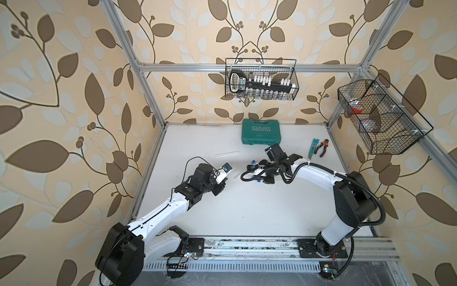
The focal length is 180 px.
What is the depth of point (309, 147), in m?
1.106
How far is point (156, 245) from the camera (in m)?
0.538
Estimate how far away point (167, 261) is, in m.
0.718
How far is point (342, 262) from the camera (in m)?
0.745
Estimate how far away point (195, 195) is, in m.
0.603
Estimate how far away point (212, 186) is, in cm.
71.4
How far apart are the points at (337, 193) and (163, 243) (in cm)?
54.9
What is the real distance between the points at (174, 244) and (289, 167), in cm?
50.0
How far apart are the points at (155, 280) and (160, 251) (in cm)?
25.6
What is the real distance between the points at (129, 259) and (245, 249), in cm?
50.1
